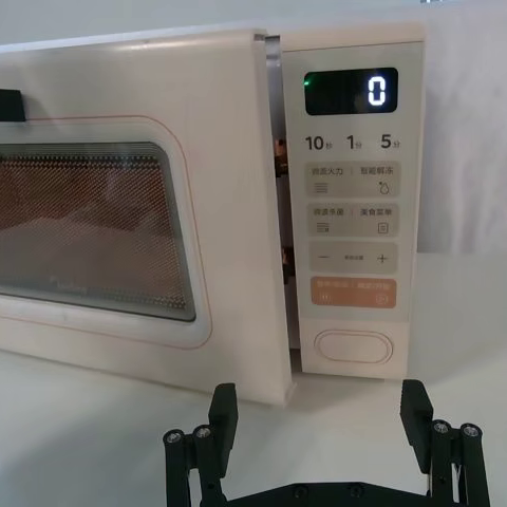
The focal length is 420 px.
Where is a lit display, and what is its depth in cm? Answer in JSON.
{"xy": [350, 94], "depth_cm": 23.5}
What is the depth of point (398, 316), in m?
0.29
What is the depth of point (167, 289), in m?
0.28
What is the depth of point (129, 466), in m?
0.27
